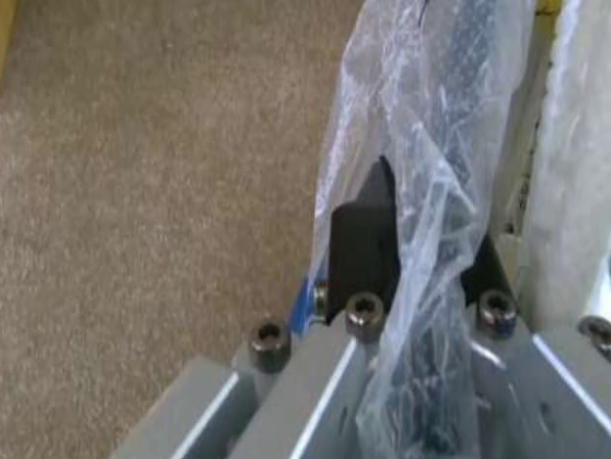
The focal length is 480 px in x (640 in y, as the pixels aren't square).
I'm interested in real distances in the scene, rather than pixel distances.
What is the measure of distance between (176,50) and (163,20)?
3.4 centimetres

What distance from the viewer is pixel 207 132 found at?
18.36 inches

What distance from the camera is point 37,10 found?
48.8cm

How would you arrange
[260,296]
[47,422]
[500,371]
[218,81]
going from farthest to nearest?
1. [218,81]
2. [260,296]
3. [47,422]
4. [500,371]

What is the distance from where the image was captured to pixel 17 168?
424 millimetres

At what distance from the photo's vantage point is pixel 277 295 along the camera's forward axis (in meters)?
0.418

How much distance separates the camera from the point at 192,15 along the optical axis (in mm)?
518

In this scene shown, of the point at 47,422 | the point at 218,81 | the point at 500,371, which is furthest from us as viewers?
the point at 218,81

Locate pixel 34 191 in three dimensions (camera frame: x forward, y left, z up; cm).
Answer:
(42.0, 22.5, 2.5)

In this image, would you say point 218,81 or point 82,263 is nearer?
point 82,263

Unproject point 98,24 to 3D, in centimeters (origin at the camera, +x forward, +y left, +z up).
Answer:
(49.3, 20.7, 15.5)

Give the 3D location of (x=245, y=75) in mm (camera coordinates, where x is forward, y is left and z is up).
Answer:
(499, 61, 120)

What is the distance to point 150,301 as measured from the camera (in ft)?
1.311

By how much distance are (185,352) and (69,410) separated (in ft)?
0.271

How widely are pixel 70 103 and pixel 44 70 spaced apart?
0.038 meters

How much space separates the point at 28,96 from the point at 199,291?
0.696 feet

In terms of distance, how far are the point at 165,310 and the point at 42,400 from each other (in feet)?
0.308

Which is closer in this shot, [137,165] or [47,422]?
[47,422]

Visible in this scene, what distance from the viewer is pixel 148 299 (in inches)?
15.75

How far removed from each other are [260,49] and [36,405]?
1.045ft

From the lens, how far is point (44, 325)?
0.382 m

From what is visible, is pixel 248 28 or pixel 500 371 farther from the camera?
pixel 248 28

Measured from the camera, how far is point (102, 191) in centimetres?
42.8
